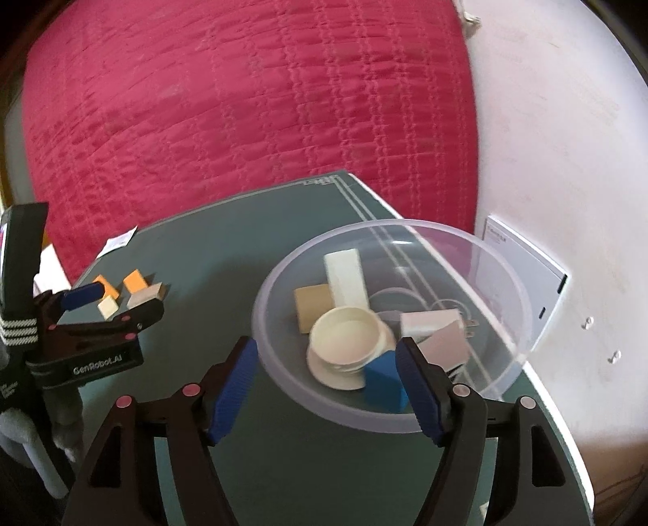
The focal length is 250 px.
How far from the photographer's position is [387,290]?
227 mm

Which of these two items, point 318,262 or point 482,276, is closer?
point 482,276

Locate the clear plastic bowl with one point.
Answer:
(283,364)

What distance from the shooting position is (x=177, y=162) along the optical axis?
0.57m

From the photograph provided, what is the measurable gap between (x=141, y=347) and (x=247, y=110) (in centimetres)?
60.6

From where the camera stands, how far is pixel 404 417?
0.11 m

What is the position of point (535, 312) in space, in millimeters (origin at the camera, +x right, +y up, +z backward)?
(678, -121, -584)

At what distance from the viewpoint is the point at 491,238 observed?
0.78m

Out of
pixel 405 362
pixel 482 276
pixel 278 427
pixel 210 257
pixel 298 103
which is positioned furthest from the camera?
pixel 298 103

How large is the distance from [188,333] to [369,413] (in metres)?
0.20

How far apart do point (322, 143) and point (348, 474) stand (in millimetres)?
700

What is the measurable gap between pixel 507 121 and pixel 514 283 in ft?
2.35

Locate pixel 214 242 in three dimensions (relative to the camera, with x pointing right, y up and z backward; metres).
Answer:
(-0.187, 0.054, -0.398)

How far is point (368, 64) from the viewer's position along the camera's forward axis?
504 mm

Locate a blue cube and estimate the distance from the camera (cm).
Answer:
[383, 382], 13.6 cm

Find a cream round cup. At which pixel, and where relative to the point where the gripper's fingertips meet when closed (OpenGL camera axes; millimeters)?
(346, 333), offset (15, -5, -44)

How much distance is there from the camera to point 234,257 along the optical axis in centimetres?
34.3

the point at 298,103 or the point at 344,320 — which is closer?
the point at 344,320

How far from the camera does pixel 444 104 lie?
0.58 meters

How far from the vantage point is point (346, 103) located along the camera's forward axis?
566mm
